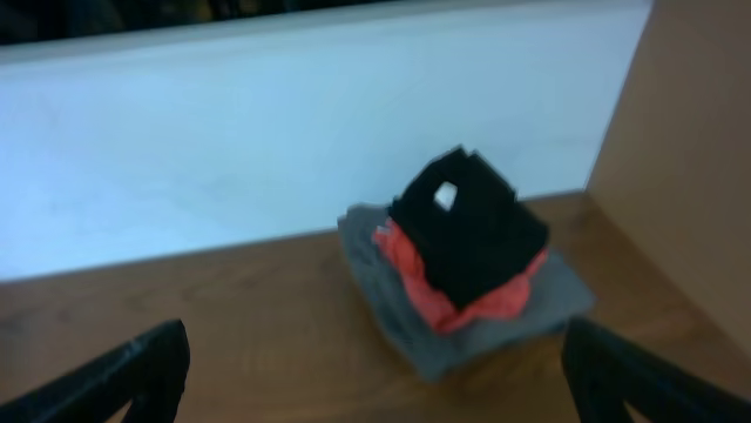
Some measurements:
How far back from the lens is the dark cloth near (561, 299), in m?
Close to 0.523m.
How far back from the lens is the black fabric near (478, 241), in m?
Close to 0.478m.
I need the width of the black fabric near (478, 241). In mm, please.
Somewhere near 188mm.
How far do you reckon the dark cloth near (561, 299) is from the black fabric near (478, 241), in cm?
Straight line: 15.9cm.
